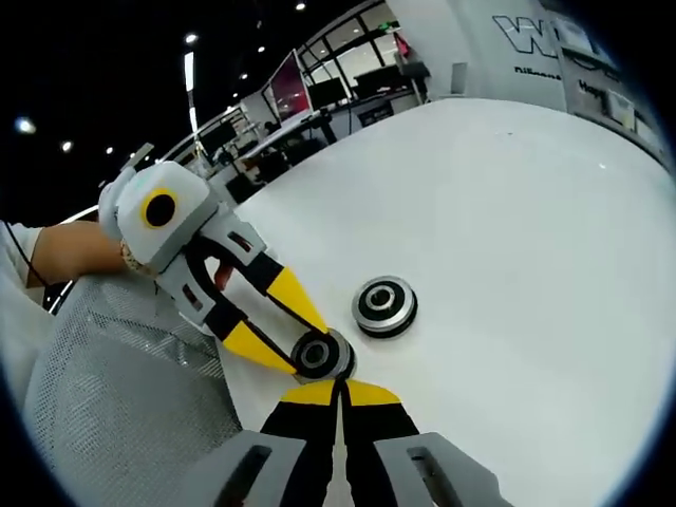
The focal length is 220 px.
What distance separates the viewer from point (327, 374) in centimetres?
12.3

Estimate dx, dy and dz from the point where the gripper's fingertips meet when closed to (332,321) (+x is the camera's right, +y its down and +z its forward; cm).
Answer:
(-1.0, -2.1, 4.4)

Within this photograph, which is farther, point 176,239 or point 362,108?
point 362,108

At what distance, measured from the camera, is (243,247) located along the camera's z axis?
0.149 metres

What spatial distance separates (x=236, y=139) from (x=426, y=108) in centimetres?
303.4

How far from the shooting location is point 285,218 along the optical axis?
13.19 inches

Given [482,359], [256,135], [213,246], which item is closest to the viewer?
[482,359]

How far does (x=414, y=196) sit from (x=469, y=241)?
9.8cm

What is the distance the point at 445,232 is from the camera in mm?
185

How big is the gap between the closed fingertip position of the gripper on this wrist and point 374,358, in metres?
0.021

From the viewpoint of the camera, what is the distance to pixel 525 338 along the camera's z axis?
0.323 ft

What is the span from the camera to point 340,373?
0.123 metres

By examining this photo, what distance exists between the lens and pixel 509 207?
171 millimetres

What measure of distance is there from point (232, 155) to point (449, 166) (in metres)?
3.477

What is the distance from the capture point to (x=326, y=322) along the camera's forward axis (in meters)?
0.171

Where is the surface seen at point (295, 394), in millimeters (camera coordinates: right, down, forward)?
(-19, 52, 82)

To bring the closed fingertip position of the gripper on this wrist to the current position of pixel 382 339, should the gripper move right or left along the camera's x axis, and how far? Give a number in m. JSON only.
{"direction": "right", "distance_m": 0.025}

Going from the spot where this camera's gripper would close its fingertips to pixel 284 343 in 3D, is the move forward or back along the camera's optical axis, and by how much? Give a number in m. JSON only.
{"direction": "forward", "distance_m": 0.047}

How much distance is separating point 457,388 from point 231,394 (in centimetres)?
17.3

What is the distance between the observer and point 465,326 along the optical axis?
124mm

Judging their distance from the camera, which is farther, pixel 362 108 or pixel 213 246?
pixel 362 108

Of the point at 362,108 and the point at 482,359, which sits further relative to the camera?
the point at 362,108

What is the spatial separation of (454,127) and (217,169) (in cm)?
338.3

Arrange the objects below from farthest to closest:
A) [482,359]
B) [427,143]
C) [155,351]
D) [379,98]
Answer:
[379,98]
[427,143]
[155,351]
[482,359]

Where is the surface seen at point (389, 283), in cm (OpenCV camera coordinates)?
(3.3, 1.0, 14.8)

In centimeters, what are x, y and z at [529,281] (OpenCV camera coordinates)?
(13.8, 0.9, 11.9)

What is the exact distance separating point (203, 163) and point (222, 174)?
1679 millimetres
